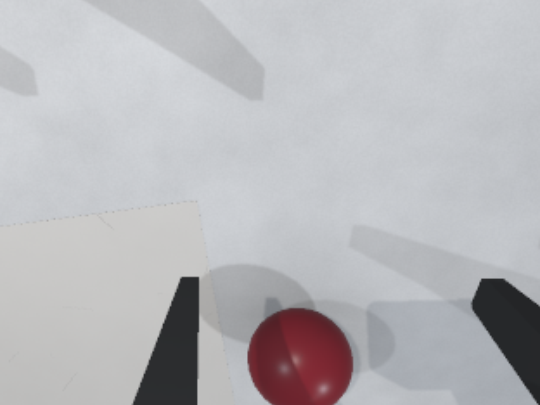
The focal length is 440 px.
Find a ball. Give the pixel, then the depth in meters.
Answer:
(300, 360), 0.164 meters

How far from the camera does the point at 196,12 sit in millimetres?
139

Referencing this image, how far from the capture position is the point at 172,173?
16.2 cm

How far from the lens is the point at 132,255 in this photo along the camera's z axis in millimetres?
176

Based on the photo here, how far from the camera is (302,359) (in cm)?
16.4
